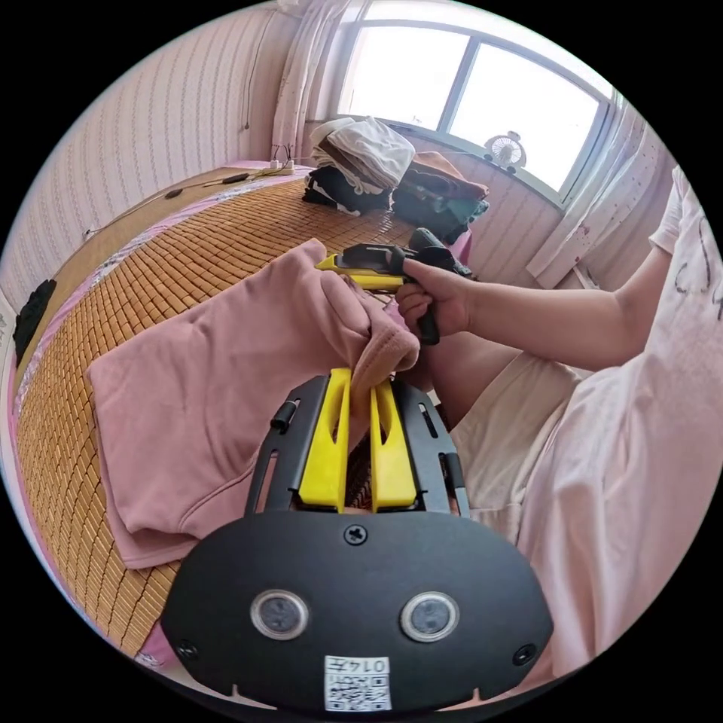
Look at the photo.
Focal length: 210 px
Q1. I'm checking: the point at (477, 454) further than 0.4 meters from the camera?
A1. No

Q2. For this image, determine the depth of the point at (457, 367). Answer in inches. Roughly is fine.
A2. Roughly 14 inches from the viewpoint.

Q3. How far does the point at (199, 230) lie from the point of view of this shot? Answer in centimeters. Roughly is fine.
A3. The point at (199, 230) sits about 54 centimeters away.

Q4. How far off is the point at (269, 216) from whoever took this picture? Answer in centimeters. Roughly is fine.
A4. Depth: 63 centimeters.

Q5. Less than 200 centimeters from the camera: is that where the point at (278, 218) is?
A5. Yes

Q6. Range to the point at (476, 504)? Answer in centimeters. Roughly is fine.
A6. That's 21 centimeters.

